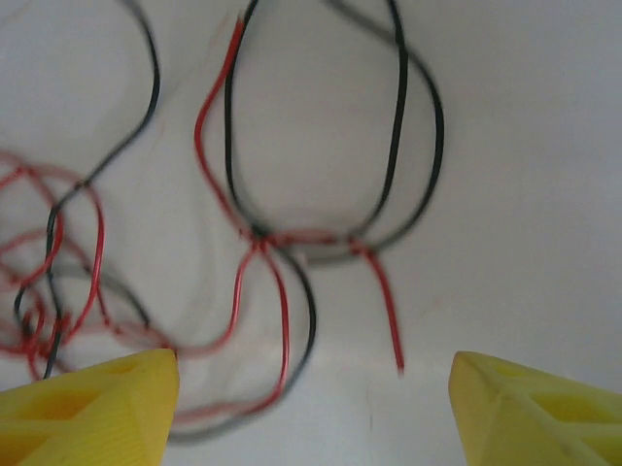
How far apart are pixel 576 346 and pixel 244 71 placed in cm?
19.3

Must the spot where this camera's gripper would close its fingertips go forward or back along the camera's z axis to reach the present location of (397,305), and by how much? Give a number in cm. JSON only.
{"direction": "forward", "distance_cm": 8.8}

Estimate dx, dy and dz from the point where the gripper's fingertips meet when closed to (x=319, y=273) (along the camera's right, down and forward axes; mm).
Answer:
(4, -14, 96)

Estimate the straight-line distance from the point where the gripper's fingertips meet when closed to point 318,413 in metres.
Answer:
0.128

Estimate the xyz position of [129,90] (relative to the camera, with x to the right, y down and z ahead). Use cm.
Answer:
(-9.6, -7.6, 20.2)

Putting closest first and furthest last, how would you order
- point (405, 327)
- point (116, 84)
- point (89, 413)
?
point (89, 413), point (405, 327), point (116, 84)

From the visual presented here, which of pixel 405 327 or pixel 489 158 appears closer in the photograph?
pixel 489 158

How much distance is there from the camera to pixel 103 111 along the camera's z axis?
0.209m

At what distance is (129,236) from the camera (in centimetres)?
22.0

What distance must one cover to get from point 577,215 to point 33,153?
0.949 ft

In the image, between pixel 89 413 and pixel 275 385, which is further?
pixel 275 385

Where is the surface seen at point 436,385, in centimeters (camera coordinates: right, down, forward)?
(6.2, 7.4, 18.3)

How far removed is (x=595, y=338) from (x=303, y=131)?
0.155 metres

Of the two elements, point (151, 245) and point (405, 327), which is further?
point (151, 245)

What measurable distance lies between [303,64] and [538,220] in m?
0.122

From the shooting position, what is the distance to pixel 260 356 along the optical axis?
0.209 meters

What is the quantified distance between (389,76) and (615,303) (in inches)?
5.22

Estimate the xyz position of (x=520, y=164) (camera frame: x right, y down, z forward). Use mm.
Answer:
(86, -28, 155)

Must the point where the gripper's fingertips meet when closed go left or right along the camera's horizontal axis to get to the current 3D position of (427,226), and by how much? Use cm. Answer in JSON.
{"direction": "right", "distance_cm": 5.1}

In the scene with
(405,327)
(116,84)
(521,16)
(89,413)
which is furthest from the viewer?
(116,84)

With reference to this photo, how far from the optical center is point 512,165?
156 millimetres

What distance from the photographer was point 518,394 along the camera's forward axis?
6.9 cm

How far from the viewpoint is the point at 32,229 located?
24.1cm

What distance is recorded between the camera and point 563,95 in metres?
0.146

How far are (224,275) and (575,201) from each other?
0.545 feet

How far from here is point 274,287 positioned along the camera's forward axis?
19.9 centimetres

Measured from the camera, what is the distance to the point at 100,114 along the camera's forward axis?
21.0 cm
